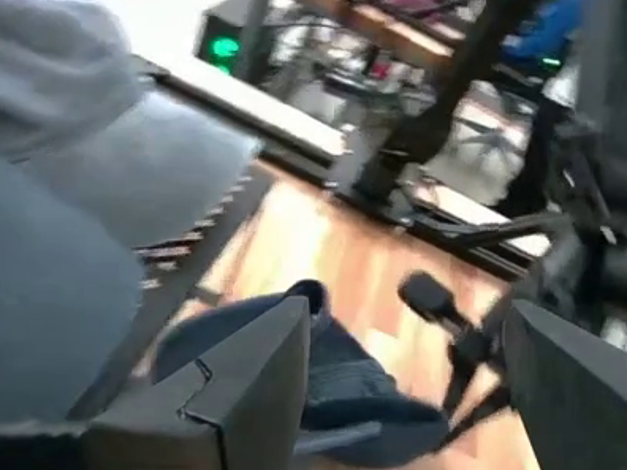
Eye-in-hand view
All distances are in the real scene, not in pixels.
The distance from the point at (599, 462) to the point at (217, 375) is 5.5 centimetres.
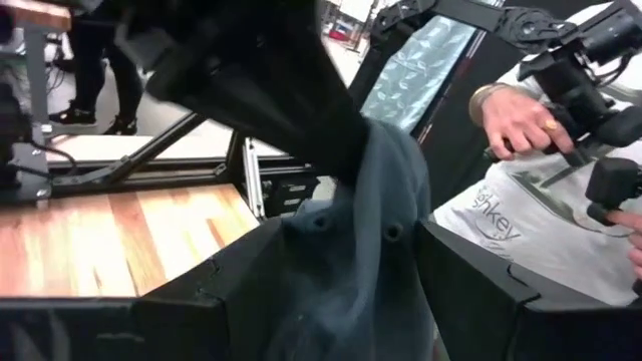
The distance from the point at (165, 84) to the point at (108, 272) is 44.0 centimetres.
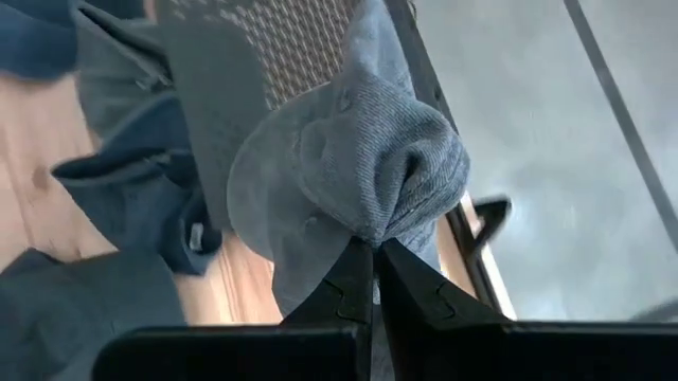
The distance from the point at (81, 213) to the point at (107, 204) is 5.3 centimetres.
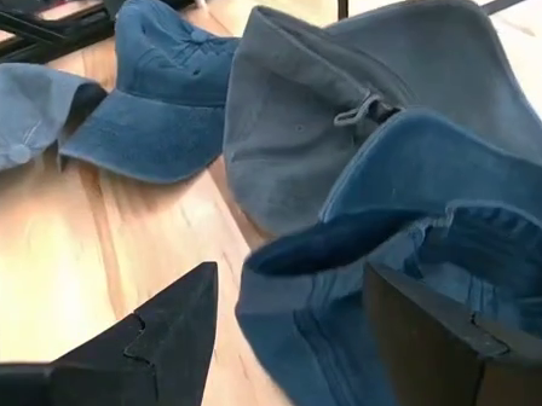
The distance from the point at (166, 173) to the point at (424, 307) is 26.3 centimetres.
